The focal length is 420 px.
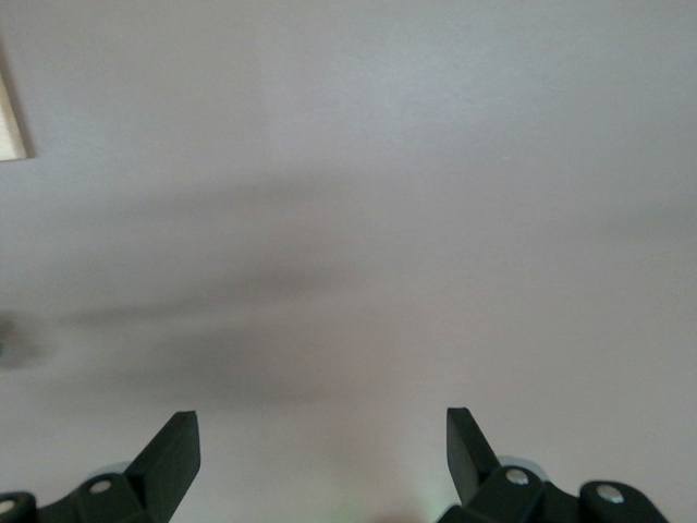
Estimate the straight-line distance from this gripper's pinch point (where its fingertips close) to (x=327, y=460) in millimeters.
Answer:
502

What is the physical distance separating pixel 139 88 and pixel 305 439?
493mm

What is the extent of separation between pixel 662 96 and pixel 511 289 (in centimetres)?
27.3

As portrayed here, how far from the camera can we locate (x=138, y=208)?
1.628 feet

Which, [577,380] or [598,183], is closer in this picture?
[598,183]

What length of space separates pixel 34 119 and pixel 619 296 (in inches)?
28.84

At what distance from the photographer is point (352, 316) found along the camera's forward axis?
544mm

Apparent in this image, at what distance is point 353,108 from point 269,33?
0.12 metres

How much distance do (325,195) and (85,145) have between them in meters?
0.28

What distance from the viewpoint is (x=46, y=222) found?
1.636ft

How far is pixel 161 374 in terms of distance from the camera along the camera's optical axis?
0.56 m

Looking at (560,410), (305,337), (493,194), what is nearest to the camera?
(493,194)

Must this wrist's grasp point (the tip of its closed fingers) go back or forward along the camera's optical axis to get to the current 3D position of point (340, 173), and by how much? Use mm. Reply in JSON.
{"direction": "forward", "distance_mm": 325}

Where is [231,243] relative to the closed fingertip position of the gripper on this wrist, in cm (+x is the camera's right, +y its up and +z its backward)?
(-13.5, 8.4, -34.8)

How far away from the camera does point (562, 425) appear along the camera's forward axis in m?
0.60

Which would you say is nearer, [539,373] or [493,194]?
[493,194]

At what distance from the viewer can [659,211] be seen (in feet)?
1.67

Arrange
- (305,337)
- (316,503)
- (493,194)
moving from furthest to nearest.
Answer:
1. (316,503)
2. (305,337)
3. (493,194)

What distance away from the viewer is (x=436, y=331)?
552 mm

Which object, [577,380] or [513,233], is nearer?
[513,233]

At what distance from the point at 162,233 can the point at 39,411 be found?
0.32 m

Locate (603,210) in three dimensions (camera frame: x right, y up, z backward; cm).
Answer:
(30.7, 6.4, -50.7)

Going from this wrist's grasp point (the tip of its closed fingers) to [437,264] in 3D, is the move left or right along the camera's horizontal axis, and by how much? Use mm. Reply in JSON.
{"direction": "right", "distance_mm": 118}

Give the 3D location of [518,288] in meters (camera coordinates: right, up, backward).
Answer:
(0.214, -0.032, -0.535)

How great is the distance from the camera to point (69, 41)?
0.44 m

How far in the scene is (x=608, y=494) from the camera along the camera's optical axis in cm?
9.4

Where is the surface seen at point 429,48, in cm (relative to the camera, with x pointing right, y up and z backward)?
(8.4, 23.1, -45.1)
